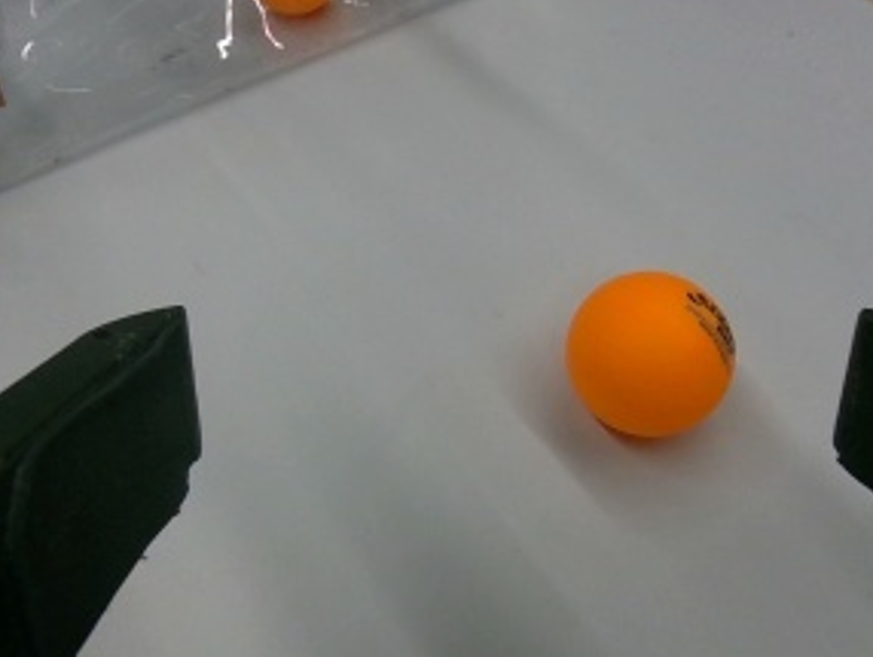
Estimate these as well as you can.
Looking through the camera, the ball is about 0.145 metres away.
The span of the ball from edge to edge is 0.038 metres.
